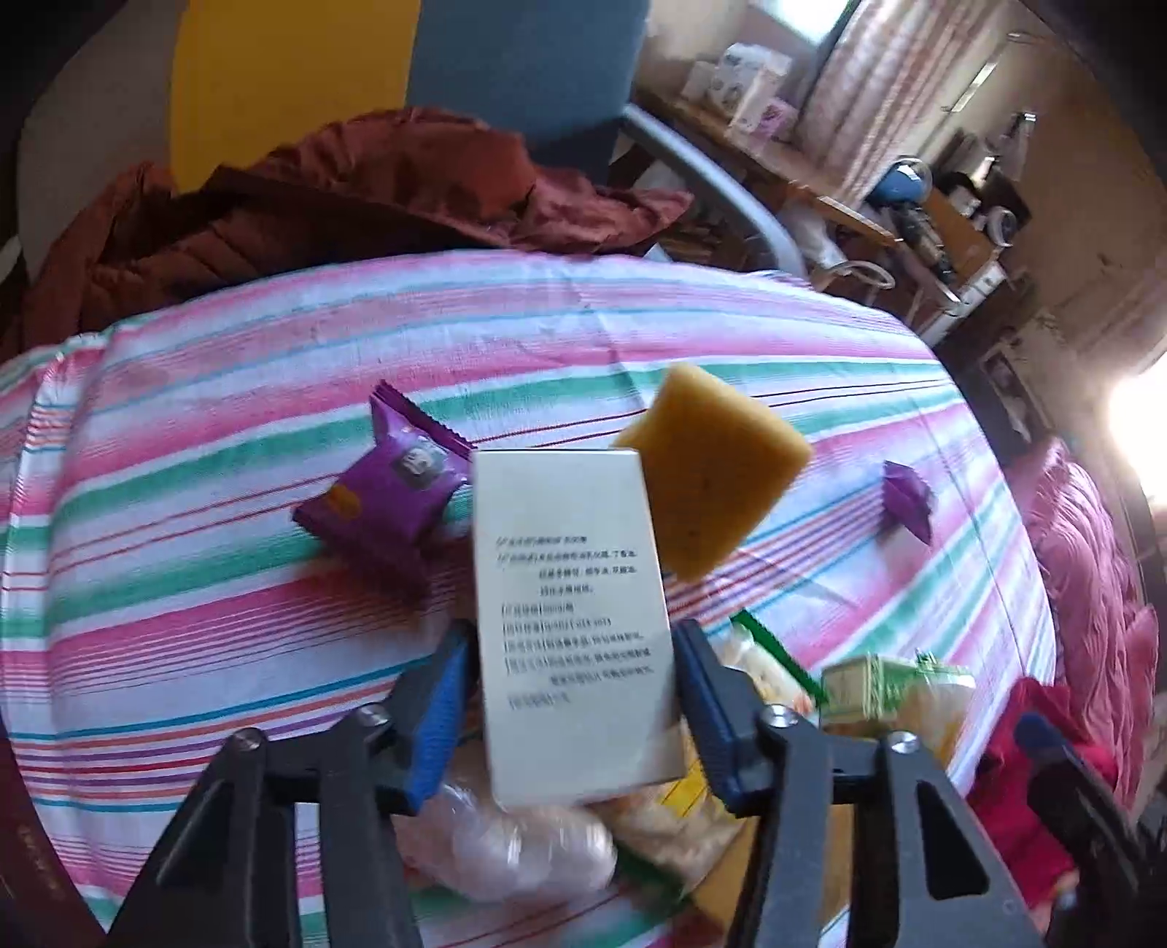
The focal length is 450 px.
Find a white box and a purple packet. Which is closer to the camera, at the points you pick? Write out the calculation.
White box: at (573, 620), depth ≈ 10.9 cm
Purple packet: at (383, 508), depth ≈ 13.2 cm
Comparison: 10.9 < 13.2
Closer: white box
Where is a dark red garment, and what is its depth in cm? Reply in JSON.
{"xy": [407, 179], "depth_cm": 24.9}
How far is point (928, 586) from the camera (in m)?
0.24
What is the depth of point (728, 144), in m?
0.58
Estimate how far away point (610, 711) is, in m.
0.10
